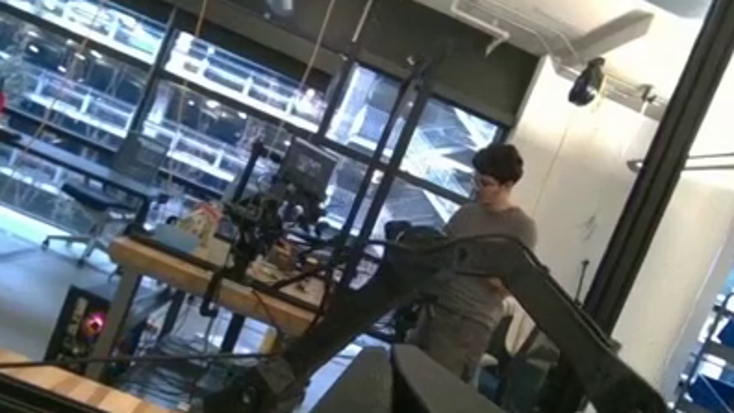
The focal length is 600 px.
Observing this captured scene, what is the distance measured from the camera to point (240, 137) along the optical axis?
4227 mm

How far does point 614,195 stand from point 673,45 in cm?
115.6

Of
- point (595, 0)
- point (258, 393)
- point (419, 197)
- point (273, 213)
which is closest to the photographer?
point (258, 393)

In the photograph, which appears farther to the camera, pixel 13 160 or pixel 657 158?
pixel 13 160

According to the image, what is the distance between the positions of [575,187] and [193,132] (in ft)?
9.064

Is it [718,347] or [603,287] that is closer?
[603,287]

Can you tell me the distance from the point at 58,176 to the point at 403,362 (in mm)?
4545

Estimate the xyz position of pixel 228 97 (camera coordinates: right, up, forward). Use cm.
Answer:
(-96.3, 75.2, 421.3)

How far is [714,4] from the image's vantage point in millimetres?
740

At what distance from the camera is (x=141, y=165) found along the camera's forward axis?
4.137 meters

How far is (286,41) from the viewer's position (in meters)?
4.284

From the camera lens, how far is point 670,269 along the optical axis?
3.629 metres

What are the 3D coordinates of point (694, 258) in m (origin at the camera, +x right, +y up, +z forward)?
(1.945, -0.315, 3.630)

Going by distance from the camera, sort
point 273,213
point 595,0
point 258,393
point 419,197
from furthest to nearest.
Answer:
point 419,197 > point 595,0 > point 273,213 > point 258,393

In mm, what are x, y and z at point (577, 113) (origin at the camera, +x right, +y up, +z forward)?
(1519, 662, 4491)

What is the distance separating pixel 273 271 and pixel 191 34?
102.61 inches

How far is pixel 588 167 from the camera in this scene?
4.489 meters

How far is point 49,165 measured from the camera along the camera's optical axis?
161.03 inches

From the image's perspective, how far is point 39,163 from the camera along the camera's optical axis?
4.083 m

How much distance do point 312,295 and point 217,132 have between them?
2.335 meters

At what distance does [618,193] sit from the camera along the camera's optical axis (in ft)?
14.788

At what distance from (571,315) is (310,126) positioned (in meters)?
3.825

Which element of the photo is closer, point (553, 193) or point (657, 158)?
point (657, 158)
